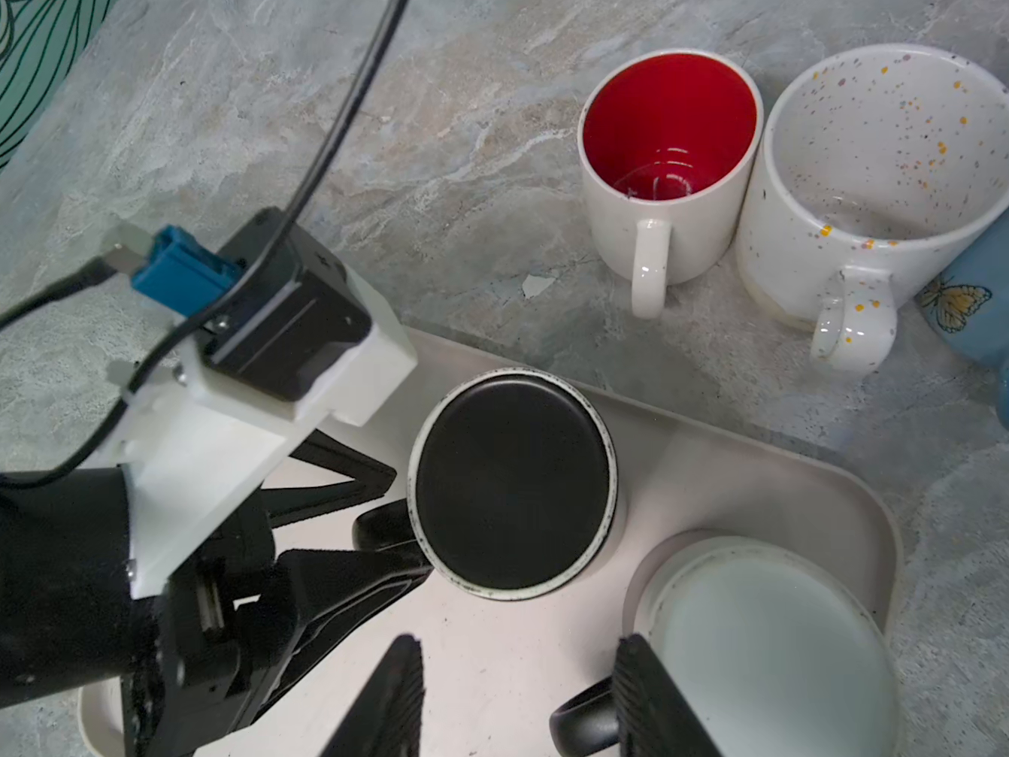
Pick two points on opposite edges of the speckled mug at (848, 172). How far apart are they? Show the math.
Real size: about 8.8 cm
Endpoints: (772, 110), (955, 259)
Apparent size = sqrt((955 - 772)^2 + (259 - 110)^2) = 236 px
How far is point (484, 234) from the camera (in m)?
0.340
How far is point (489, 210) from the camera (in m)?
0.345
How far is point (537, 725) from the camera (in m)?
0.243
